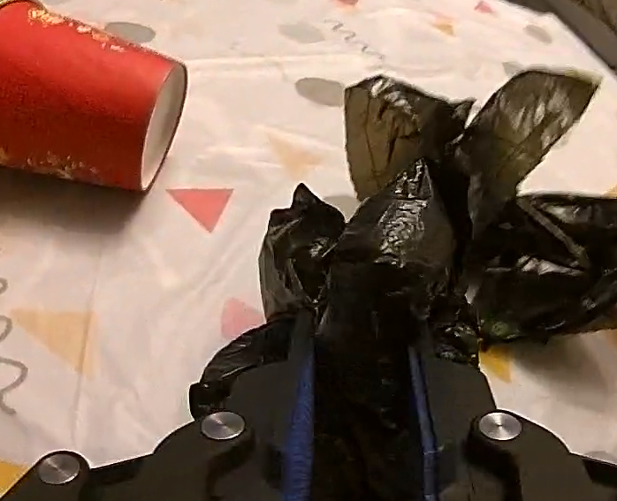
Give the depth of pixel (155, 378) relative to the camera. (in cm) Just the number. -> 15.9
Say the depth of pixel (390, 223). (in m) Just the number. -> 0.109
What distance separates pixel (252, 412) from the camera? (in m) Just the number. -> 0.088
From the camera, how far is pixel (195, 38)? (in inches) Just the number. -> 12.2
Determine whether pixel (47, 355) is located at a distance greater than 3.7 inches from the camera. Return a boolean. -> True
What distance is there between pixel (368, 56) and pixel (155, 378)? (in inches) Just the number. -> 10.4
